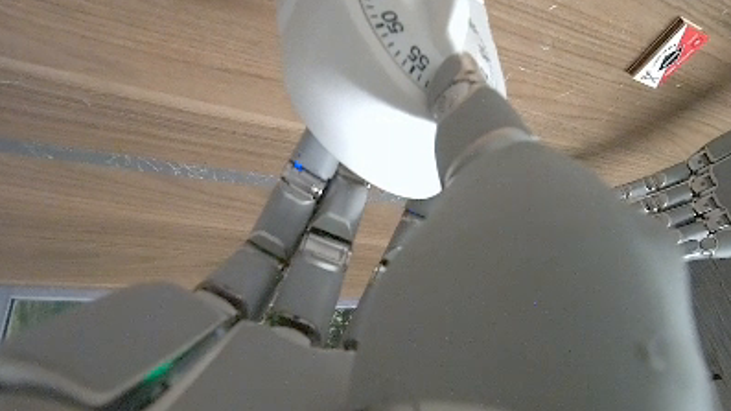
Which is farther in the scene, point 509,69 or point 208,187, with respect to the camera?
point 208,187

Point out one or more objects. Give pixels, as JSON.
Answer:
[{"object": "timer", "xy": [378, 45]}]

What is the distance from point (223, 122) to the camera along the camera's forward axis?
39.1cm

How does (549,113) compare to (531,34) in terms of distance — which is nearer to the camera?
(531,34)

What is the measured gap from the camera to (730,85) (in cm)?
44.0

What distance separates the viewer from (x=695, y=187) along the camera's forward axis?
394 mm

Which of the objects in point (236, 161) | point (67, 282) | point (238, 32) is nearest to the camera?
point (238, 32)

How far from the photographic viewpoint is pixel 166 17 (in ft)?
1.043

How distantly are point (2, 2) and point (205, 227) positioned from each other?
25.5cm

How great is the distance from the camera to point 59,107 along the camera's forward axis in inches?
14.13

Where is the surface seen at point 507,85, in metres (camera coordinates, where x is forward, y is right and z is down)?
(0.401, 0.135, -0.102)

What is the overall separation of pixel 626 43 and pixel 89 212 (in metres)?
0.554

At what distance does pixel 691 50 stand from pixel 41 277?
0.750 metres

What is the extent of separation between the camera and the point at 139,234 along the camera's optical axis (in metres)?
0.494

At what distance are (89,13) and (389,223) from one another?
0.355m

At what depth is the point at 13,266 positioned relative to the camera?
19.93 inches

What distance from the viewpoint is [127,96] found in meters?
0.360

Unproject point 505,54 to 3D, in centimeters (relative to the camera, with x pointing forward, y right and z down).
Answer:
(37.5, 12.4, -12.0)
